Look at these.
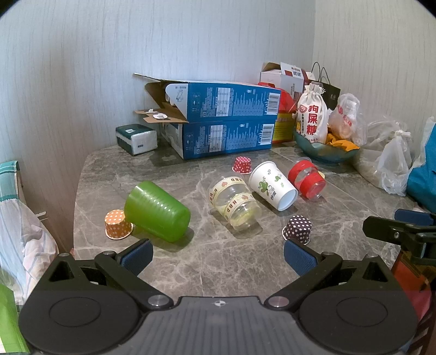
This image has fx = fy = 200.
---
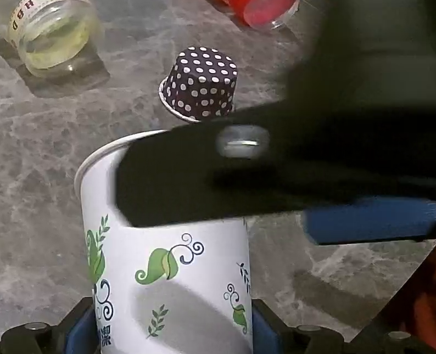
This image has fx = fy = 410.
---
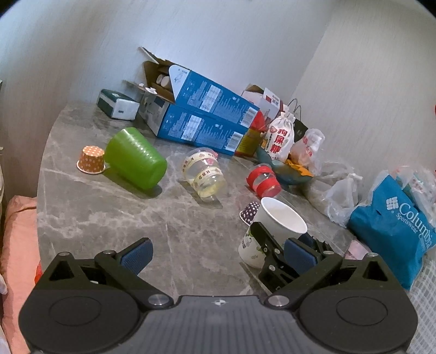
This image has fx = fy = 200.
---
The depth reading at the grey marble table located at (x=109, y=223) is 8 inches.
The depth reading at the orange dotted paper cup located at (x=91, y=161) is 10 inches.
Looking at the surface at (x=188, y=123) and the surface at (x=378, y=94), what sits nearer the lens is the surface at (x=188, y=123).
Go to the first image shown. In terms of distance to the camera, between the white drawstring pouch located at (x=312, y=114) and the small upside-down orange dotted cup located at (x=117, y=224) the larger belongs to the white drawstring pouch.
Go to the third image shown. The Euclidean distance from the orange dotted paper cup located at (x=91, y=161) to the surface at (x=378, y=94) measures 49 inches.
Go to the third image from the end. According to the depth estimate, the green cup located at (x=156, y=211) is 10 inches from the camera.
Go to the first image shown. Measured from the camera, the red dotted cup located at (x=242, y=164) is 19 inches away.
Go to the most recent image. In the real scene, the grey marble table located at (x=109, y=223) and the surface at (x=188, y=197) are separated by 6 inches, point to point.
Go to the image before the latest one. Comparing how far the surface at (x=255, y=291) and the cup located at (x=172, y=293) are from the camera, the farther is the surface at (x=255, y=291).
